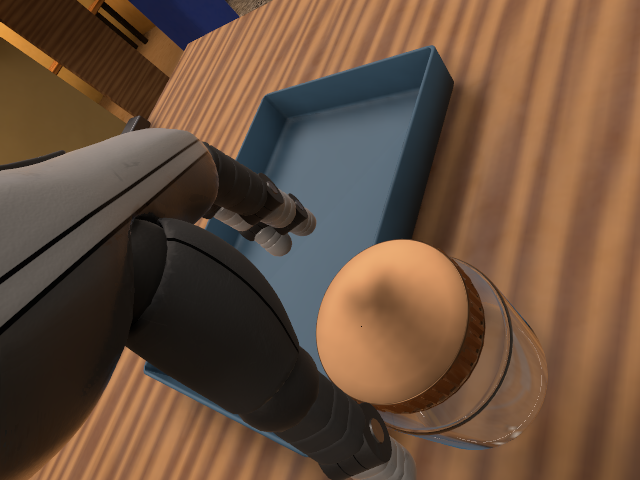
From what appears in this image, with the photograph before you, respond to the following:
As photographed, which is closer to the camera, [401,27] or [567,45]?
[567,45]

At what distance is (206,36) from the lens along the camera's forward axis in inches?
37.30

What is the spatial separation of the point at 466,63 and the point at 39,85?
3107 mm

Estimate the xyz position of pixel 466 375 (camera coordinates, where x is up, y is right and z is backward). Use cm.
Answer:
(-6.1, 6.6, -19.0)

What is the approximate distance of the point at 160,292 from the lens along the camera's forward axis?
80mm

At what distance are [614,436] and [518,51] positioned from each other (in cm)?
32.3

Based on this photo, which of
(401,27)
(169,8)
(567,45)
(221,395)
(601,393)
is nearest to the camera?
(221,395)

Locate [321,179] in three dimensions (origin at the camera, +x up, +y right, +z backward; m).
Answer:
(0.068, 0.002, -0.475)

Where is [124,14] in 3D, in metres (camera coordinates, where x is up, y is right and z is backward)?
(2.513, -2.178, -4.735)

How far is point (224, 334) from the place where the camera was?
8.6 cm

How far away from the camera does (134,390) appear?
51.6 centimetres

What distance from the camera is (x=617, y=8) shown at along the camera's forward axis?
347mm

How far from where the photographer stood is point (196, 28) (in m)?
2.392

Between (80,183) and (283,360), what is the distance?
0.055m

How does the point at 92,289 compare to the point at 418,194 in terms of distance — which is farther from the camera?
the point at 418,194

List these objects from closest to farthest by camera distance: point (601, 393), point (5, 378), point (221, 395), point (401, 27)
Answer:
point (5, 378) < point (221, 395) < point (601, 393) < point (401, 27)

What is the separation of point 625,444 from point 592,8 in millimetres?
342

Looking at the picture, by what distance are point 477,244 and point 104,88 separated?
10.825 ft

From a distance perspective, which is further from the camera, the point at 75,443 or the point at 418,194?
the point at 75,443

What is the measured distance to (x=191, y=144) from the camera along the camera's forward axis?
0.121 m

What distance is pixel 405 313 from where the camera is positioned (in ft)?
0.666

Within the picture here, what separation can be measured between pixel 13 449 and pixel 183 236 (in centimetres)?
4.3

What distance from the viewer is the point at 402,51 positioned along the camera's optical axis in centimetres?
49.4
